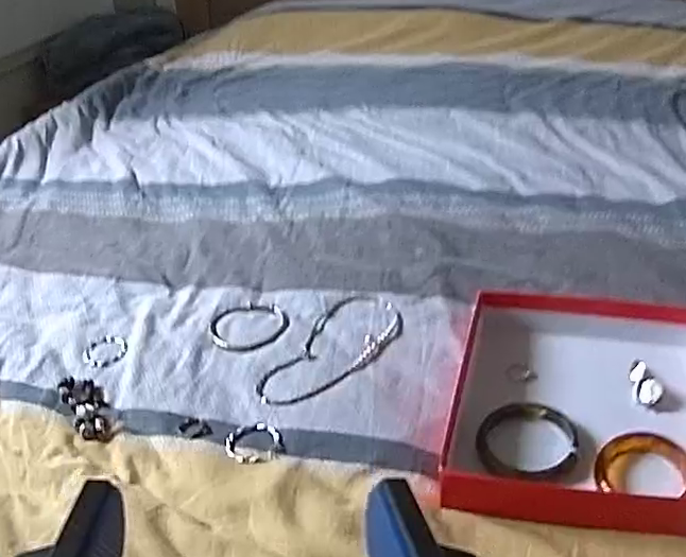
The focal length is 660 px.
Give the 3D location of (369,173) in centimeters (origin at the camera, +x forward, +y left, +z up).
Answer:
(87.3, -3.7, 14.1)

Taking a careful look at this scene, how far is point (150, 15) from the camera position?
2.026 metres

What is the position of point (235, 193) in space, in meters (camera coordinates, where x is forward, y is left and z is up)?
(0.864, 0.143, 0.115)

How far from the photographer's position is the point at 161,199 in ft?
2.891

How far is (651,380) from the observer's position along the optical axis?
47.3 cm

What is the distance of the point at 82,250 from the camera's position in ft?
2.473

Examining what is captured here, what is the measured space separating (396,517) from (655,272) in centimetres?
59.8

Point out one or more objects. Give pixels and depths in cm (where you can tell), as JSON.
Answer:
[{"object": "small beaded bracelet", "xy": [106, 350]}, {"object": "looped silver chain necklace", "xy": [326, 353]}, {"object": "small silver bracelet", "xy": [256, 441]}, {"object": "thin silver hoop bracelet", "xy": [249, 325]}, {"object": "dark round bangle", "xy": [527, 441]}, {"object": "yellow-and-blue striped bedspread", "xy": [362, 204], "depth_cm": 78.1}]

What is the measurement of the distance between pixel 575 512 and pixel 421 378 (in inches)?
7.00

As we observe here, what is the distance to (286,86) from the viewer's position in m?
1.344

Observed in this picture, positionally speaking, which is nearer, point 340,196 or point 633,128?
point 340,196

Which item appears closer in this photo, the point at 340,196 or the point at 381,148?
the point at 340,196

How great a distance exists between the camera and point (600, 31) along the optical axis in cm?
144.0

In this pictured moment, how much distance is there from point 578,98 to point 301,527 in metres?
1.024

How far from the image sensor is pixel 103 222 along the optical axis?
2.720 ft

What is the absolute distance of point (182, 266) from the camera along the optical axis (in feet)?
2.320

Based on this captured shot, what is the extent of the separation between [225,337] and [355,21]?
1.229m
